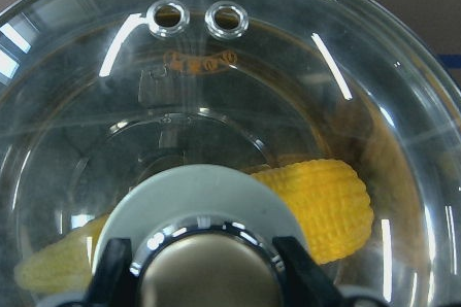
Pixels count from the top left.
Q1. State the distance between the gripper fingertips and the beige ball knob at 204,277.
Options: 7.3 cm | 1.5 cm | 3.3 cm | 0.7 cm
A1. 3.3 cm

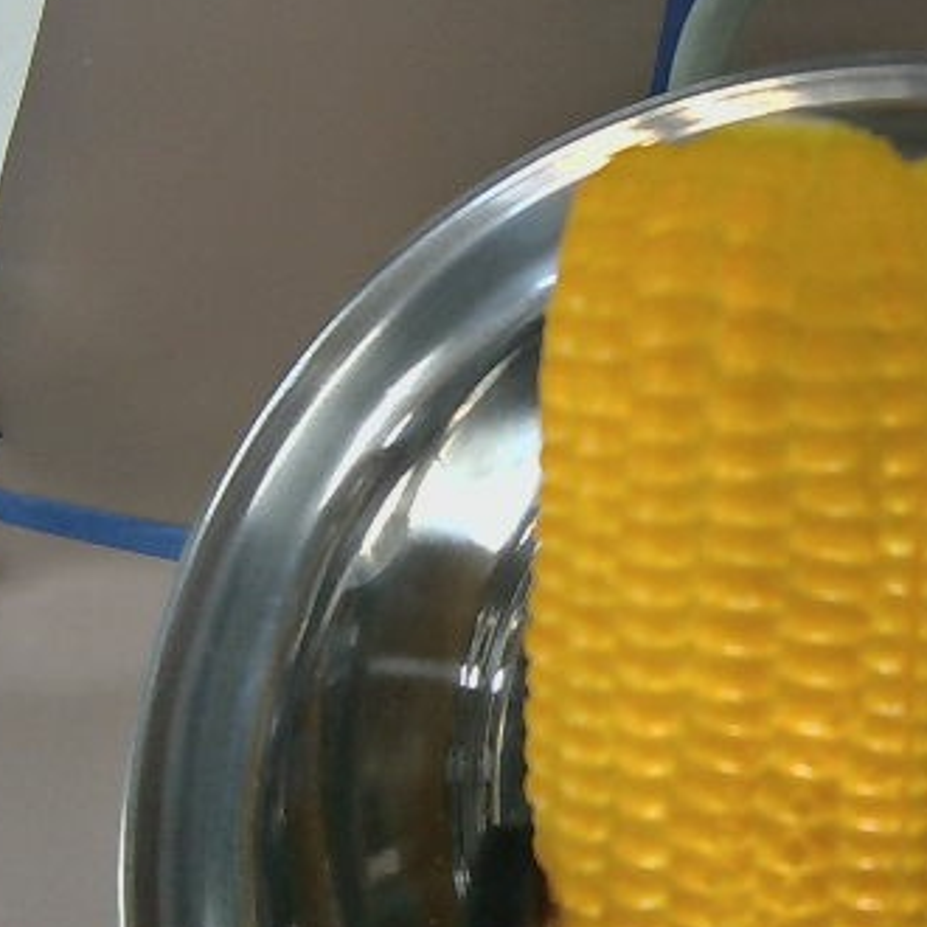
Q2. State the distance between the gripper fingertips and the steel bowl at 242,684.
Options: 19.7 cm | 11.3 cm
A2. 11.3 cm

